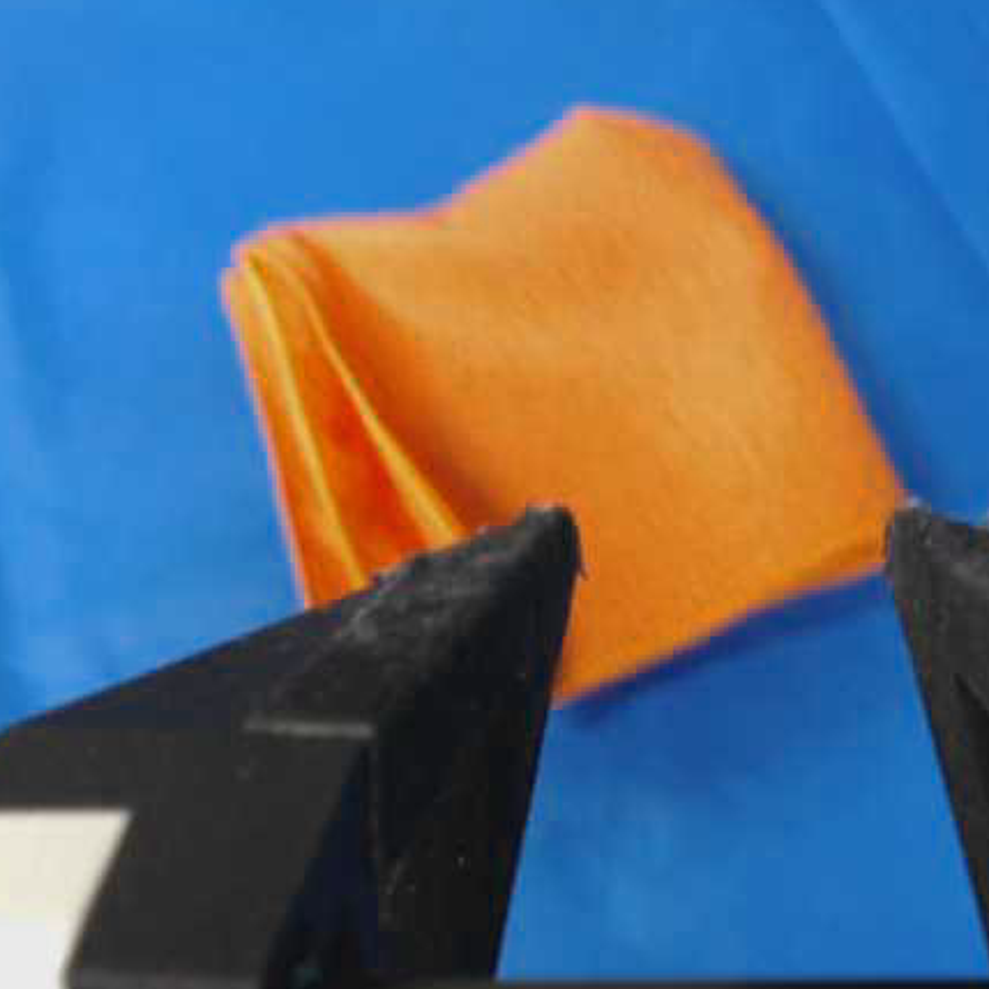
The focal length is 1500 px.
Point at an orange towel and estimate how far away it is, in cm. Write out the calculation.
Pixel: (589, 335)
Opposite edges: (284, 515), (815, 310)
Size in pixels = √((815 - 284)² + (515 - 310)²) = 569 px
Real size ≈ 14.6 cm
Depth = focal length · real size / size in pixels = 1500 · 14.6 / 569 = 38.5 cm
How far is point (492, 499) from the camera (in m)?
0.377
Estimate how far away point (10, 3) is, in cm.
47.2
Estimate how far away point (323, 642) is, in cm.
10.1
